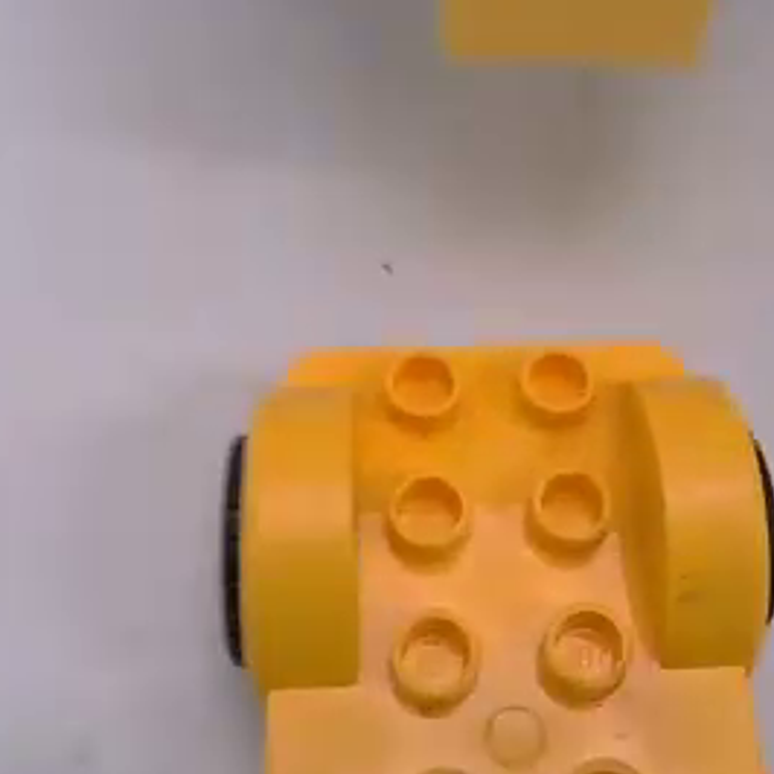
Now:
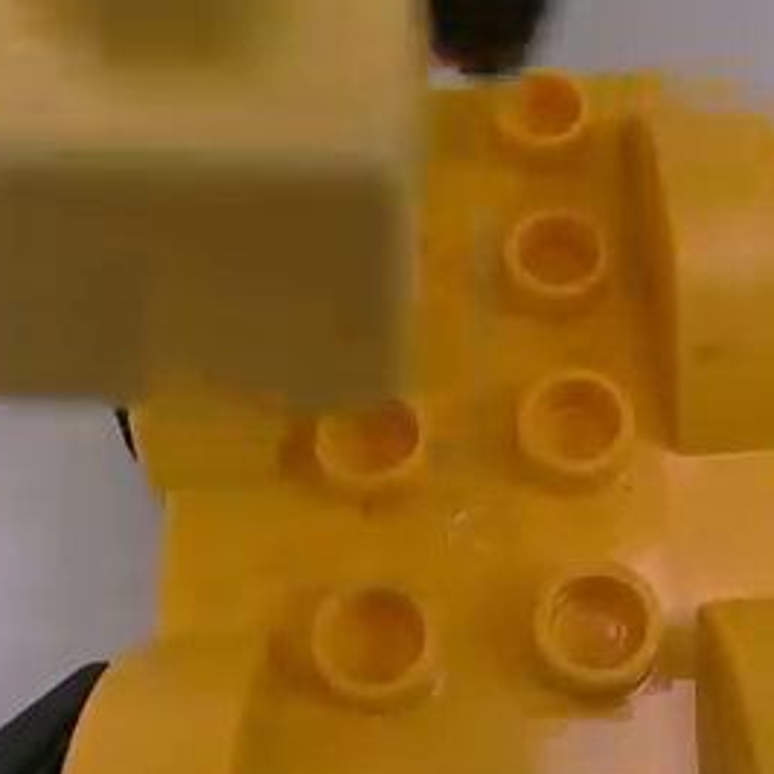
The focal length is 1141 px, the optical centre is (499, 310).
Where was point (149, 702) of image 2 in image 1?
moved
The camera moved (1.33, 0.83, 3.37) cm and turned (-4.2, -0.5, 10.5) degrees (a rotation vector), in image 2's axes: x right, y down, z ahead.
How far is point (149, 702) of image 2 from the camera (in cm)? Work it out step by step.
In image 1: it moved, so can't triangulate
Depth by eye ≈ 7.5 cm
